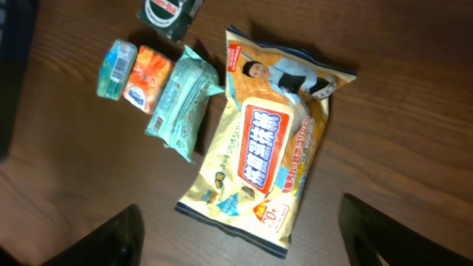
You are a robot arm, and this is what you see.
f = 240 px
Prompt: The snack bag near 242,198 is fixed in place; which horizontal direction should the mint wipes pack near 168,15 be shifted to reach it?
Response: right

Prompt: To widen the gap from the mint wipes pack, which vertical direction should the gripper move in the picture?
Response: down

